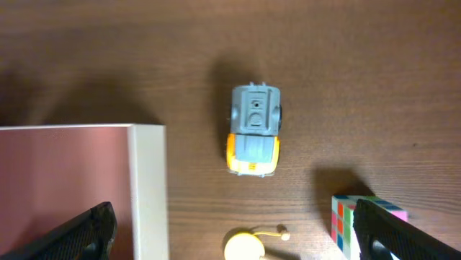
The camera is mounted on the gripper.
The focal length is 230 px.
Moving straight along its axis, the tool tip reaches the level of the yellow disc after 5.5 in.
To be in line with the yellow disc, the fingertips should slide 0.8 in to the right.
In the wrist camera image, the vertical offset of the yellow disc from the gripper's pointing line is 7.7 in down.
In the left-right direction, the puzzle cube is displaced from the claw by 5.1 in to the right.
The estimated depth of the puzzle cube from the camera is 10.4 in.
